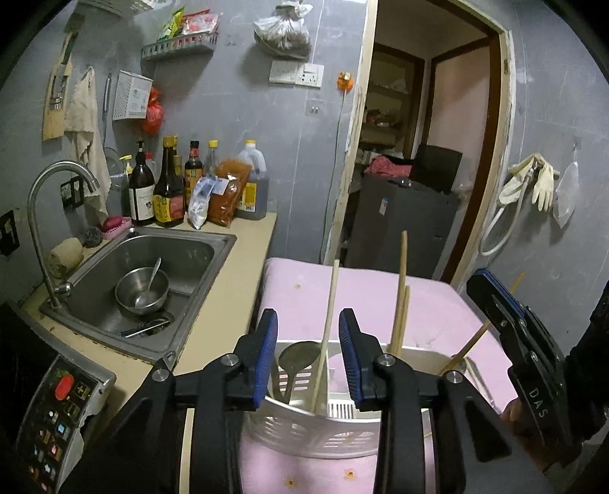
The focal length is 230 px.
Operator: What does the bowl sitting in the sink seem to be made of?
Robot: It seems to be made of shiny metal, probably stainless steel.
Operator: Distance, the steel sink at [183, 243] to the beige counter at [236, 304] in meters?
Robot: around 0.305 metres
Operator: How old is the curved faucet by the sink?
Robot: Can't tell from the photo.
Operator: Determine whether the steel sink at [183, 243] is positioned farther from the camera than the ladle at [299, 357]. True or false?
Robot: true
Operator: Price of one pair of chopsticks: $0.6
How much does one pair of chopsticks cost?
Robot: One pair of chopsticks costs $0.6.
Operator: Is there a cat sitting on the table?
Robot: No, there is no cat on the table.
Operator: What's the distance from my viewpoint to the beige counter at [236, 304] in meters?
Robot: around 0.382 metres
